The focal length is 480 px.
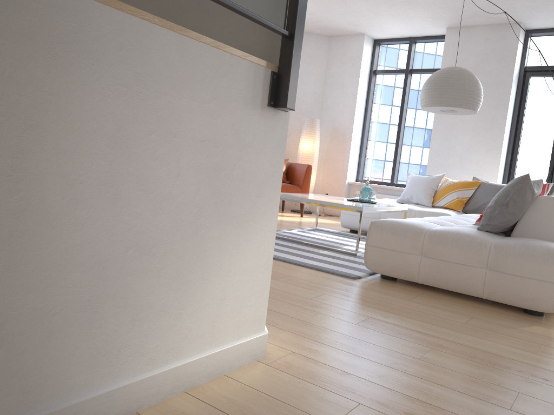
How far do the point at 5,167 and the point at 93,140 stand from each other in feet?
0.67

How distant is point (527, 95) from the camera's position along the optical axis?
680 cm

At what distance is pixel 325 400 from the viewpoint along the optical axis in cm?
152

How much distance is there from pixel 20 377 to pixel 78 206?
1.30ft

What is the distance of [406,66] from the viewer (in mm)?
7706

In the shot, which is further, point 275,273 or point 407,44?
point 407,44

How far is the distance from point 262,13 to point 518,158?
644 centimetres

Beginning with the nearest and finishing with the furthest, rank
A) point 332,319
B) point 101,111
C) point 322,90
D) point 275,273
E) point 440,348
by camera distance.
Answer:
point 101,111 → point 440,348 → point 332,319 → point 275,273 → point 322,90

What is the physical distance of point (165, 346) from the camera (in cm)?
139

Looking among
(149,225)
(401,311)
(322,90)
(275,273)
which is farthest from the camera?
(322,90)

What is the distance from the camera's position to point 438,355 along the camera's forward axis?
6.66 ft

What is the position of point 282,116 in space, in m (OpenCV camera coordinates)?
(0.02, -0.32, 1.69)

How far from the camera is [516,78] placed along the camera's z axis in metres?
6.66

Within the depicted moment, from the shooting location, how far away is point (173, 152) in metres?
1.31

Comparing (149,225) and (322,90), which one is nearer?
(149,225)

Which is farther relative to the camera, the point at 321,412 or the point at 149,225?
the point at 321,412

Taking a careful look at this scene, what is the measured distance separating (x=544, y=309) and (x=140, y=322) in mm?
2448

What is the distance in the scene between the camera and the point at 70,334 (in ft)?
3.72

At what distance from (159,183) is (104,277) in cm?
28

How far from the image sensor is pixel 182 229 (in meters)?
1.38

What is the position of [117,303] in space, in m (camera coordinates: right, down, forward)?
(-0.41, 0.25, 1.23)

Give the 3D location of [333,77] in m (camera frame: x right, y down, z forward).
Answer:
(0.95, -2.19, 8.09)

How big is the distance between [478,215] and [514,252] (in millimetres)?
2392
